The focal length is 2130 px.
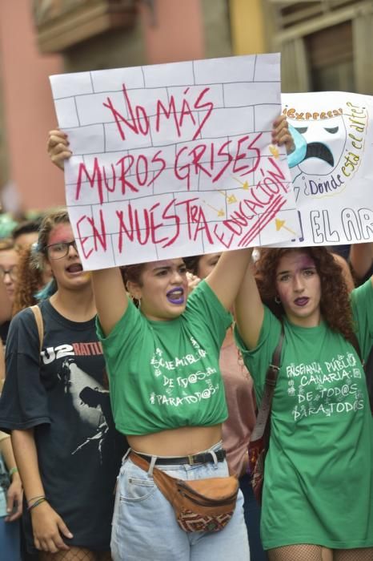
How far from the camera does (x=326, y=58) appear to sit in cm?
2361

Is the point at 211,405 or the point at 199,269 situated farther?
the point at 199,269

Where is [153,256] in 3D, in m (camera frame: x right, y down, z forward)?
(-0.12, -0.08, 7.65)

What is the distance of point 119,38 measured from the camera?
31.2 metres

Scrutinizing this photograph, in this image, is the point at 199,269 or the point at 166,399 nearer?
the point at 166,399

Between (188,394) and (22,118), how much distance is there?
30401 mm

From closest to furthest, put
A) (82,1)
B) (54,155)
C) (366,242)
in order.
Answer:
(54,155) → (366,242) → (82,1)

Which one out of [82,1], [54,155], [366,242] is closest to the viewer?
[54,155]

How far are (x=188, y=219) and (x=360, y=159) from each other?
1353 millimetres

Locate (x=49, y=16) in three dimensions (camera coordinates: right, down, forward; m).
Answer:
(-2.19, -4.20, 33.97)

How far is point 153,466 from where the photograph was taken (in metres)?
7.39

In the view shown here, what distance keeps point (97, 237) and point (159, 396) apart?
1.97 feet

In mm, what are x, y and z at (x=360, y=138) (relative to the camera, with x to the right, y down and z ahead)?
(733, -598, 8969)

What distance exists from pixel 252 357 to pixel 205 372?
0.74 meters

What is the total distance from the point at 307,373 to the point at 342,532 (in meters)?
0.63

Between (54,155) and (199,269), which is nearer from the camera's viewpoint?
(54,155)

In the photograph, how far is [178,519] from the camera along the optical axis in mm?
7363

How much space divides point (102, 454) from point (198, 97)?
1.52 meters

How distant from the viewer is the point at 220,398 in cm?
763

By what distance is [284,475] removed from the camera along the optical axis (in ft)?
26.8

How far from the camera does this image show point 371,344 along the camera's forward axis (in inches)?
350

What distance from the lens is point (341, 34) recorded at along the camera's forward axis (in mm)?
22922

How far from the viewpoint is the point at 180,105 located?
7691 millimetres
